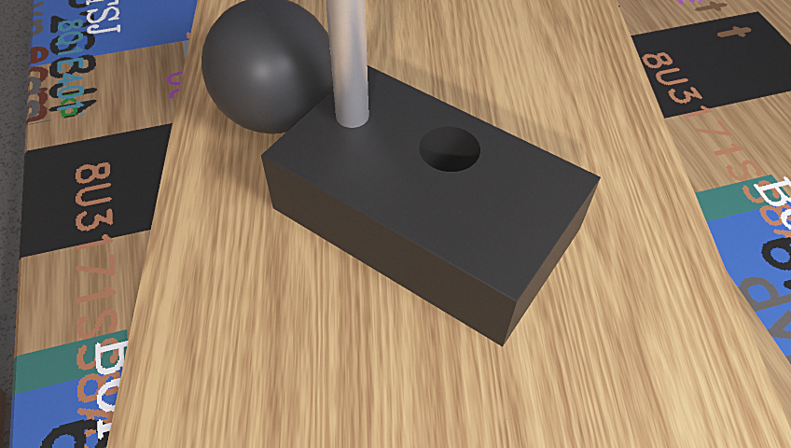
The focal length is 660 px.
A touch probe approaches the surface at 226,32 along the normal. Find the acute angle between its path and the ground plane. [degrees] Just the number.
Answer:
55
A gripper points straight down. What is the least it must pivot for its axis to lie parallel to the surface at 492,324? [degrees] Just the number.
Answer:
0
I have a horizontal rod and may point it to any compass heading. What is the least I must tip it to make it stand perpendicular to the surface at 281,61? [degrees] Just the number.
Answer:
40
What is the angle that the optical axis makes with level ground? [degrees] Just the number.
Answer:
54
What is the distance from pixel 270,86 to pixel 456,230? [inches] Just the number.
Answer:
4.4
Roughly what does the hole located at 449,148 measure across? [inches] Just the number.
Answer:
1.1
